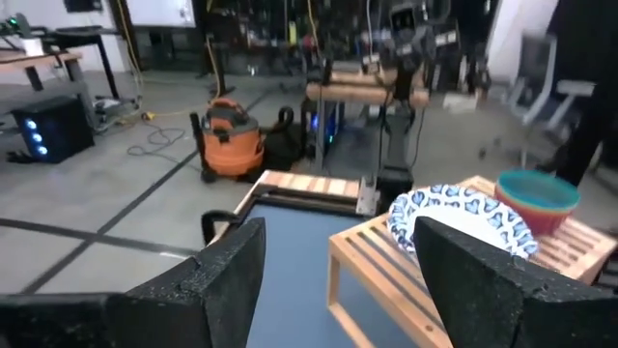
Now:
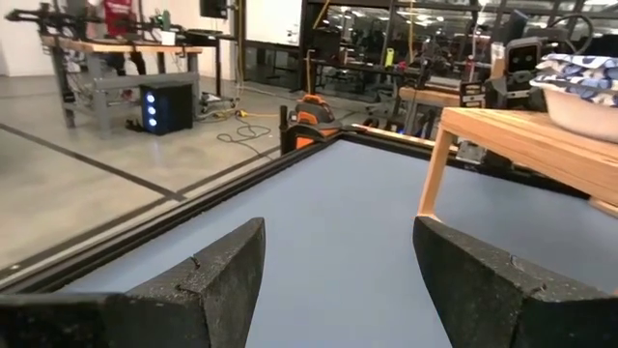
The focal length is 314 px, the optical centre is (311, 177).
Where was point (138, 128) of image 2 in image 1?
[25, 159]
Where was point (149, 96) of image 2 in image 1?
[28, 122]
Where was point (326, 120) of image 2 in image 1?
[241, 122]
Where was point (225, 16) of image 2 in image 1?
[100, 8]
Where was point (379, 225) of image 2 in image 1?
[298, 330]
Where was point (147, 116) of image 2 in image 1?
[33, 145]
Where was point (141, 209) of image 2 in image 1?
[60, 263]
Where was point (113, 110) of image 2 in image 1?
out of view
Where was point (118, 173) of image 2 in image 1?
[17, 225]
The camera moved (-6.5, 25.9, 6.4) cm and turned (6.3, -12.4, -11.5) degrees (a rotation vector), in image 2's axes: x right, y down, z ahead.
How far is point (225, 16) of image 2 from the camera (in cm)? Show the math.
In image 1: (100, 8)
Lens distortion: small
Corrected for the turn = (100, 8) rotated by (-6.3, 12.4, 11.5) degrees = (223, 37)
Parallax in y = 37 - 16 = 21 px
Pixels from centre = 37 - 177 = -140 px
Depth = (focal length · move down - pixels from centre · move ahead) / parallax = (314 · 25.9 - (-140) · 6.4) / 21 = (8132.6 - (-896)) / 21 = 9028.6 / 21 = 429.9 cm
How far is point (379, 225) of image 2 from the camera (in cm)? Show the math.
In image 1: (298, 330)
Lens distortion: small
Corrected for the turn = (298, 330) rotated by (-6.3, 12.4, 11.5) degrees = (331, 377)
Parallax in y = 377 - 225 = 152 px
Pixels from centre = 377 - 177 = 200 px
Depth = (focal length · move down - pixels from centre · move ahead) / parallax = (314 · 25.9 - 200 · 6.4) / 152 = (8132.6 - 1280) / 152 = 6852.6 / 152 = 45.1 cm
